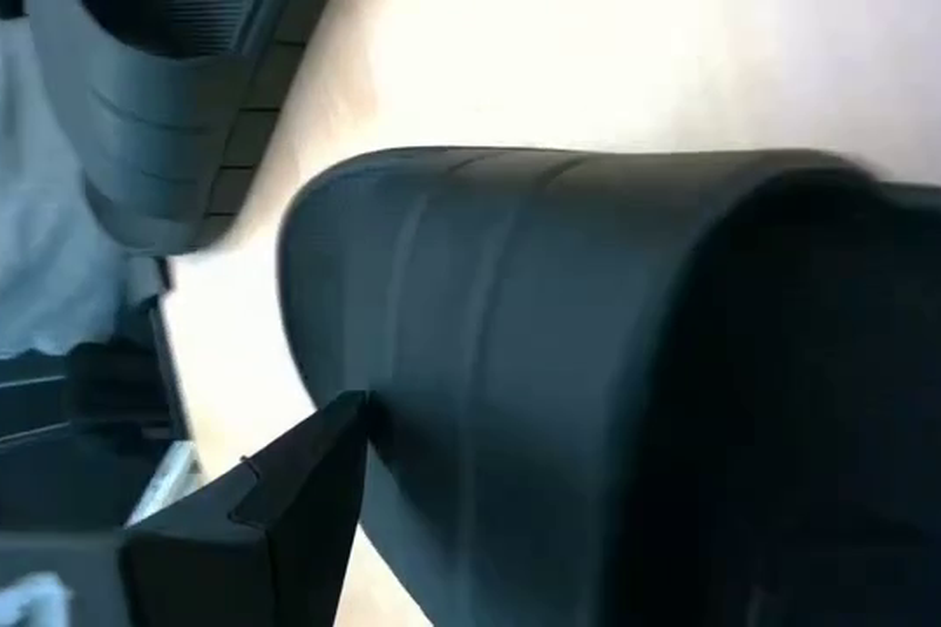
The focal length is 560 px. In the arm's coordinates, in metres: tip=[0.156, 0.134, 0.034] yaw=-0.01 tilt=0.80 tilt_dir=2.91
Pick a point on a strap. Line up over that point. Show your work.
Strap: at (438, 384)
Going straight down, the gripper lands at: (479, 410)
Offset right in the image ≈ 0.003 m
Offset up in the image ≈ 0.010 m
Image right, in the arm's axes = (cos(yaw), sin(yaw)) = (cos(-0.01), sin(-0.01)) = (1.000, -0.010)
Image up, in the arm's axes = (-sin(yaw), cos(yaw)) = (0.010, 1.000)
Move = offset right × image right + offset up × image up = 0.003 × (1.000, -0.010) + 0.010 × (0.010, 1.000) = (0.003, 0.010) m
Goal = tip + move = (0.156, 0.134) + (0.003, 0.010) = (0.159, 0.144) m
Distance to move = √(0.003² + 0.010²) = 0.010 m
Lined up to begin with (within 0.02 m)? 0.010 < 0.02, so yes
